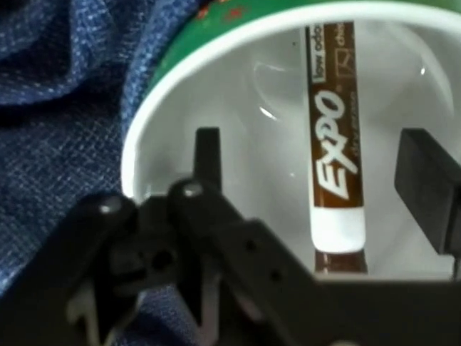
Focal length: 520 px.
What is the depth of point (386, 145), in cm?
20.3
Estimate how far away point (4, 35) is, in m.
0.174
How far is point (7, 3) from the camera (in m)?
0.181
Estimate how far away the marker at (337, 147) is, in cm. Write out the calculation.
Physical size ≈ 1.5 cm
Edge pixels: (311, 149), (360, 147)
Size in pixels = √((360 − 311)² + (149 − 147)²) = 49 px
Depth = focal length × physical size ÷ size in pixels = 520 × 1.5 ÷ 49 = 15.9 cm
